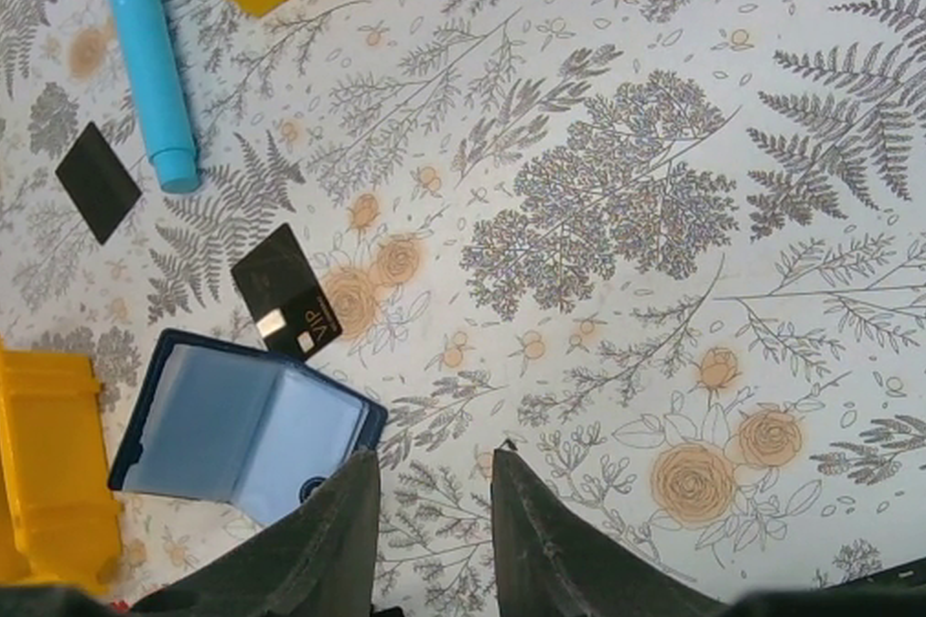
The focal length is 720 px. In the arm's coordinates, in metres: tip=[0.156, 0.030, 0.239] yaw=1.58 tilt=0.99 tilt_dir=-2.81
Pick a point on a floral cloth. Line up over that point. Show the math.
Floral cloth: pixel (652, 207)
Going straight down, the gripper lands at: (636, 438)
Error right in the picture ≈ 0.009 m
Error up in the picture ≈ 0.115 m
Picture right, in the arm's axes = (cos(yaw), sin(yaw)) = (cos(1.58), sin(1.58)) = (-0.009, 1.000)
Picture up, in the arm's axes = (-sin(yaw), cos(yaw)) = (-1.000, -0.009)
Move = error right × picture right + error up × picture up = 0.009 × (-0.009, 1.000) + 0.115 × (-1.000, -0.009) = (-0.115, 0.008) m
Goal = tip + move = (0.156, 0.030) + (-0.115, 0.008) = (0.041, 0.038) m
Distance to move = √((-0.115)² + 0.008²) = 0.115 m
Lined up to begin with (within 0.02 m)? 0.115 ≥ 0.02, so no
